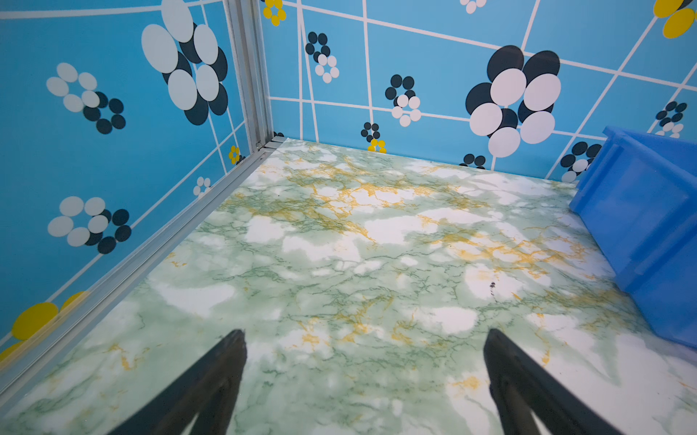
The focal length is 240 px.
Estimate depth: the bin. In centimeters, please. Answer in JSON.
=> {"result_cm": 24.3}
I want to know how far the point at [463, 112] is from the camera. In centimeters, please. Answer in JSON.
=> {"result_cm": 44.3}
